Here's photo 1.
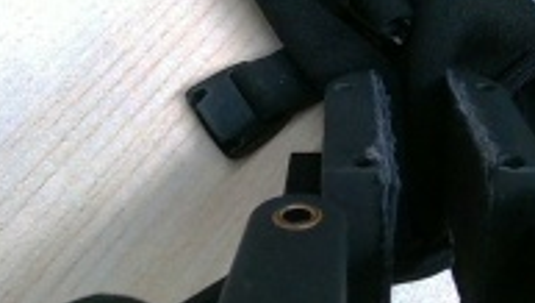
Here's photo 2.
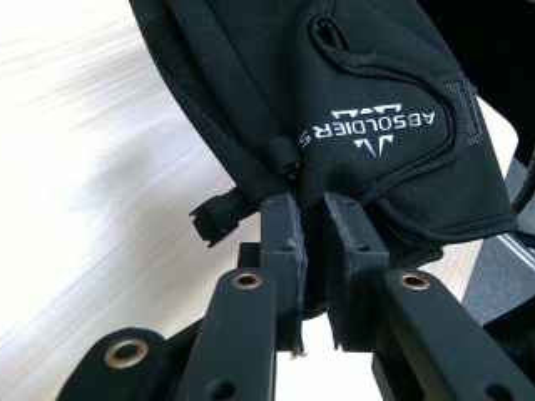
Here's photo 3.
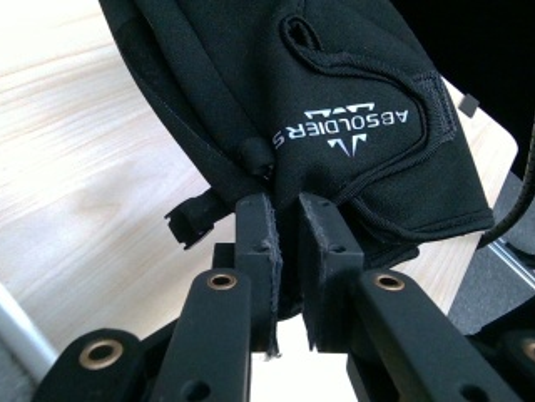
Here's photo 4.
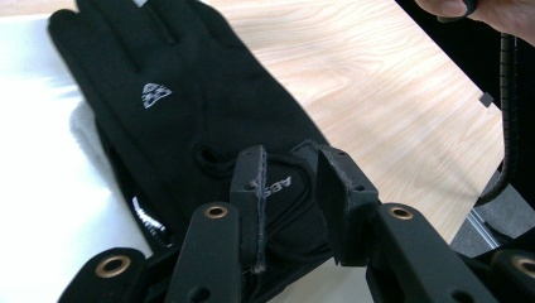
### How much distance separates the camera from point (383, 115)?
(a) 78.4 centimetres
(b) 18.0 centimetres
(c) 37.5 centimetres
(c) 37.5 centimetres

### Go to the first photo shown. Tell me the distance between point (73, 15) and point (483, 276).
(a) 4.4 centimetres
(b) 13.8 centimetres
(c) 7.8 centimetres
(c) 7.8 centimetres

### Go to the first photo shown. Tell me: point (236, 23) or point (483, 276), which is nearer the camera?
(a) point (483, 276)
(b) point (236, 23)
(a) point (483, 276)

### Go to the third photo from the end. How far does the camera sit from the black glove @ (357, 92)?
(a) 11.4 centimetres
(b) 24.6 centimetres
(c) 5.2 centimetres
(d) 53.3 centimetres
(a) 11.4 centimetres

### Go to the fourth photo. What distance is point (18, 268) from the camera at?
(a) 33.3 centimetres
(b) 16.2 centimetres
(b) 16.2 centimetres

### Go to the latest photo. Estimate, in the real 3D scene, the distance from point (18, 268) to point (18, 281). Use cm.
0.7 centimetres

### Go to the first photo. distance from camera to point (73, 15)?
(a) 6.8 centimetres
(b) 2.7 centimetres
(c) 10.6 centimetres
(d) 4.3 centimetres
(c) 10.6 centimetres

